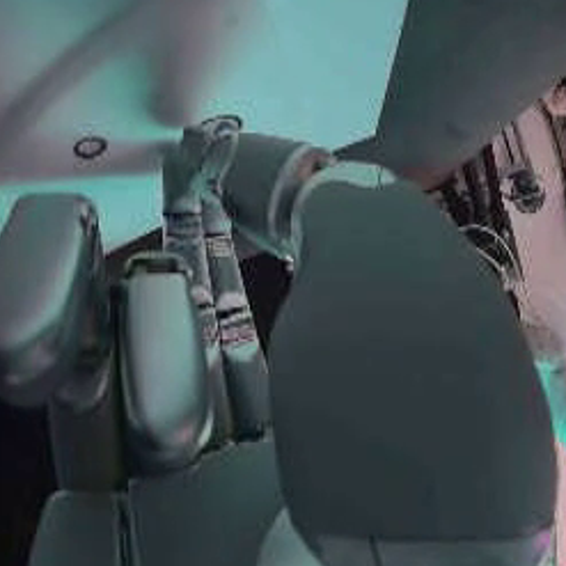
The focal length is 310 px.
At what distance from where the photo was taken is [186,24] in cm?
6.6

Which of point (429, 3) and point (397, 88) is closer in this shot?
point (429, 3)

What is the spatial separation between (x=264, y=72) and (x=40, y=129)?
0.254 feet

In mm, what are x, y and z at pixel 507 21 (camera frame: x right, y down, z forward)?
(110, -101, 104)

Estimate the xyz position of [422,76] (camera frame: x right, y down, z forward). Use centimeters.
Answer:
(7.7, -8.9, 14.2)

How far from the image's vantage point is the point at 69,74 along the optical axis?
0.065 meters

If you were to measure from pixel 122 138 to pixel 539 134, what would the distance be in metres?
2.813

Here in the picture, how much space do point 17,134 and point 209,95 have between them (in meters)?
0.066

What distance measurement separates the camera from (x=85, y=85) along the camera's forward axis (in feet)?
0.224

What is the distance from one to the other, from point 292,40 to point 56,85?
0.074 meters

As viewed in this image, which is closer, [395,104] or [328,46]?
[328,46]

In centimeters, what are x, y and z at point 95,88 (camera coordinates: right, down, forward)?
(-5.4, -4.4, 7.1)

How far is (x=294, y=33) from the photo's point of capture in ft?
0.282

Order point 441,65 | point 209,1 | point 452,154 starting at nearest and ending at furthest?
1. point 209,1
2. point 441,65
3. point 452,154

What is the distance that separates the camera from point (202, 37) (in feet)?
0.239

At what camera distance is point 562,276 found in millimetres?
1908

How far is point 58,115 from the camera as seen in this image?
0.238ft

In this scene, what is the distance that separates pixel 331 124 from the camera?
6.45 inches

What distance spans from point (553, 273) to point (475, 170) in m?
2.299

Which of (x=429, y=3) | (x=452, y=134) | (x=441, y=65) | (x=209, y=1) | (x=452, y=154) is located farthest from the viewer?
(x=452, y=154)

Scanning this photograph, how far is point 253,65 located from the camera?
0.303 ft

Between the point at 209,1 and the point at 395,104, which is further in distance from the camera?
the point at 395,104

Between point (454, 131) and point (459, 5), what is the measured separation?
0.644 ft
